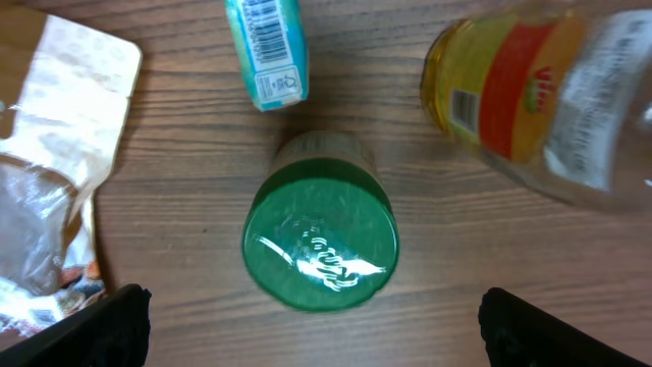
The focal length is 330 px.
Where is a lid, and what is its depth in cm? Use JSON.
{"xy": [320, 239], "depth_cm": 13.0}
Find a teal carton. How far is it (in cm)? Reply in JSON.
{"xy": [263, 19], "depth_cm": 13.5}
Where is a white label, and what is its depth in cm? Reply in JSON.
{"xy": [601, 86], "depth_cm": 7.0}
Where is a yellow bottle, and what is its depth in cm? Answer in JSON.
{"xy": [537, 85], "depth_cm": 9.0}
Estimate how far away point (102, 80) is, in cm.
17.2
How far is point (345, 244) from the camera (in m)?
0.130
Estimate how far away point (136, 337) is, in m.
0.088
